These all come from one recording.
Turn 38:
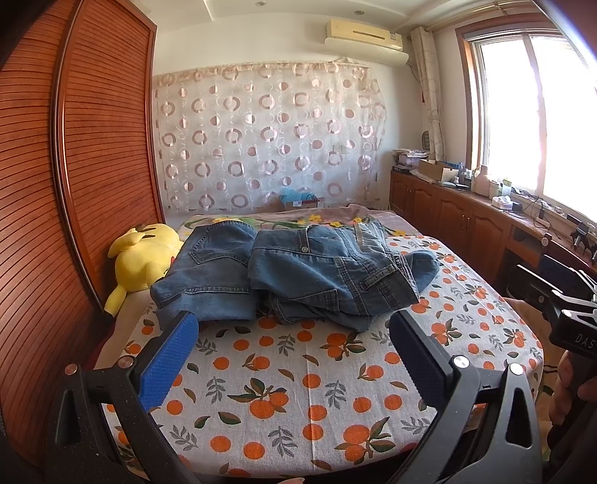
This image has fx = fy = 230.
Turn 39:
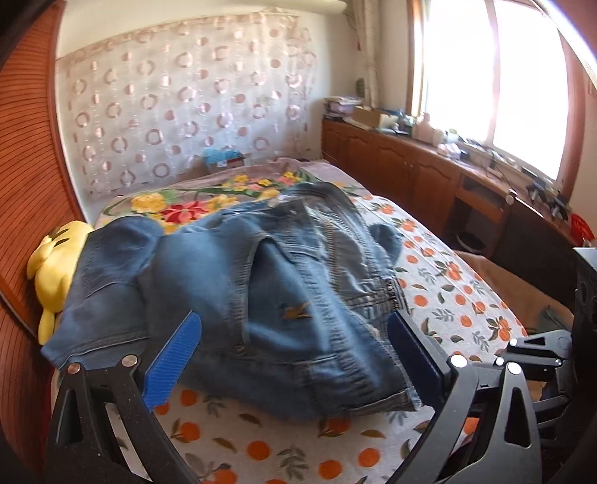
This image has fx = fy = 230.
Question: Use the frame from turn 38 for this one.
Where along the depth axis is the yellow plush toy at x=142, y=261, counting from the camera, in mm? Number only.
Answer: 641

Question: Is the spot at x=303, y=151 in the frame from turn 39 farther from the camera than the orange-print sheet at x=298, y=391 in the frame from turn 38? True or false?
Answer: True

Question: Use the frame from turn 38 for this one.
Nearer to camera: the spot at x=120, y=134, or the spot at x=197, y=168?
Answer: spot at x=120, y=134

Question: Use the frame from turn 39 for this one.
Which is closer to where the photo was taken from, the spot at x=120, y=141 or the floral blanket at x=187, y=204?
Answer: floral blanket at x=187, y=204

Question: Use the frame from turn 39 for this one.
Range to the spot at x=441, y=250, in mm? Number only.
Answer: 363

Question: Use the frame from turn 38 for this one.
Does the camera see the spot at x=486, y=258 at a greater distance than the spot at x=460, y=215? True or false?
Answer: False

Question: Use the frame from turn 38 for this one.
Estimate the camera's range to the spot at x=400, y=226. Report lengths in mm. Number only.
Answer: 1329

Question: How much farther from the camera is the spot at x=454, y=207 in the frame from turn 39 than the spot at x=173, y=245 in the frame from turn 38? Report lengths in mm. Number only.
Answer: 237

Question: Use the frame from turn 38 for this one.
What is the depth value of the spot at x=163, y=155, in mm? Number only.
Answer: 1817

